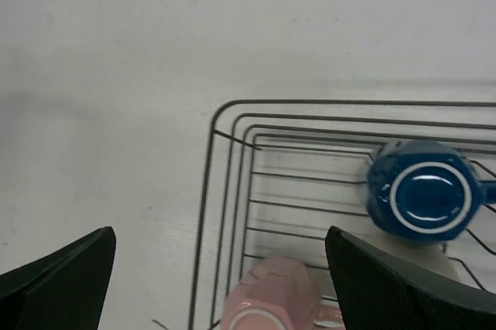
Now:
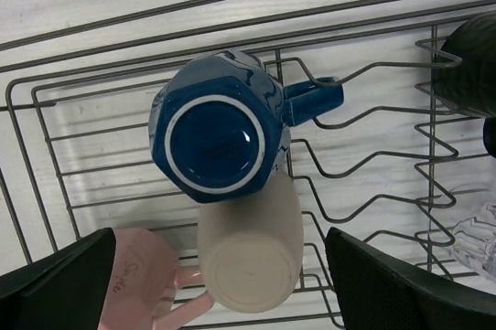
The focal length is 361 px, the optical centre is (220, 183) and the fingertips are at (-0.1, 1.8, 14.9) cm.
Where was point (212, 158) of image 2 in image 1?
[425, 206]
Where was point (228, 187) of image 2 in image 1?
[431, 230]
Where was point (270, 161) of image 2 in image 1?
[468, 219]
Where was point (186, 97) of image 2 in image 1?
[416, 159]
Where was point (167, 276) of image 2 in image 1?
[316, 306]
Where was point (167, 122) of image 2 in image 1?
[398, 172]
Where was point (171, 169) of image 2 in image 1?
[390, 206]
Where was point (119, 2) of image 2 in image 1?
[337, 91]
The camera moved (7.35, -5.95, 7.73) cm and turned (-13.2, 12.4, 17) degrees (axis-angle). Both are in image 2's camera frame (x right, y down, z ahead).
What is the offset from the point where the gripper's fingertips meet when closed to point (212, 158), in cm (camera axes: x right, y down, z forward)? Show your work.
In image 1: (425, 206)
Lens distortion: small
Corrected for the turn = (425, 206) rotated by (13.2, -12.4, -17) degrees = (323, 78)
Shift in x = 323 − 212 = 111 px
Pixels from centre = 323 − 220 = 103 px
Depth = (focal length × move right − pixels from centre × move ahead) / shift = (361 × 7.35 − 103 × 7.73) / 111 = (2653.35 − 796.19) / 111 = 1857.16 / 111 = 16.7 cm
Right of the camera = (x − centre x) × depth / focal length = (212 − 220) × 16.7 / 361 = -0.4 cm
Down from the camera = (y − centre y) × depth / focal length = (158 − 183) × 16.7 / 361 = -1.2 cm
From the fingertips = (right, down, depth) − fingertips = (-0.4, -1.2, 16.7) − (-0.1, 1.8, 14.9) = (-0.3, -3.0, 1.8) cm
Would the fingertips close on that exact spot? no
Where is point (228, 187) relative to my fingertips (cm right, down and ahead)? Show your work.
In image 1: (431, 230)
Lens distortion: small
Corrected for the turn = (431, 230) rotated by (13.2, -12.4, -17) degrees = (332, 99)
Shift in x = 332 − 228 = 104 px
Pixels from centre = 332 − 220 = 112 px
Depth = (focal length × move right − pixels from centre × move ahead) / shift = (361 × 7.35 − 112 × 7.73) / 104 = (2653.35 − 865.76) / 104 = 1787.59 / 104 = 17.2 cm
Right of the camera = (x − centre x) × depth / focal length = (228 − 220) × 17.2 / 361 = 0.4 cm
Down from the camera = (y − centre y) × depth / focal length = (187 − 183) × 17.2 / 361 = 0.2 cm
From the fingertips = (right, down, depth) − fingertips = (0.4, 0.2, 17.2) − (-0.1, 1.8, 14.9) = (0.5, -1.6, 2.3) cm
Would the fingertips close on that exact spot? no
